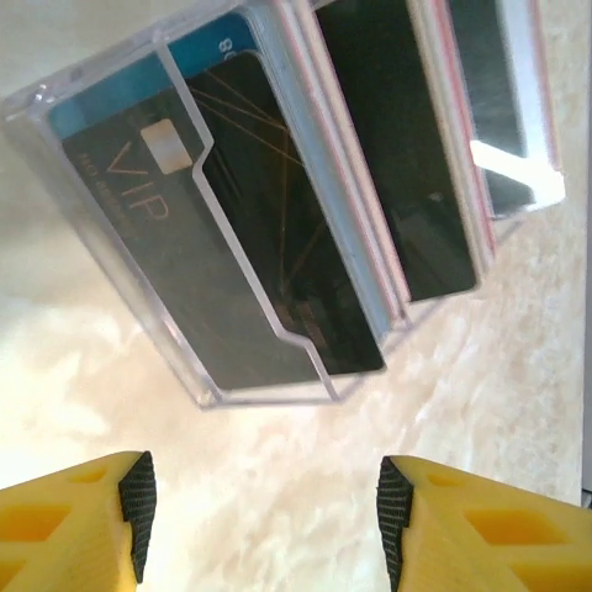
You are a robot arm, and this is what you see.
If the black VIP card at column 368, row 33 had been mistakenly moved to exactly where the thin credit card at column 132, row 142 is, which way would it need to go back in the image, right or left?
Right

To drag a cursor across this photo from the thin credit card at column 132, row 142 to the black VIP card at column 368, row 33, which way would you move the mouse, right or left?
Right

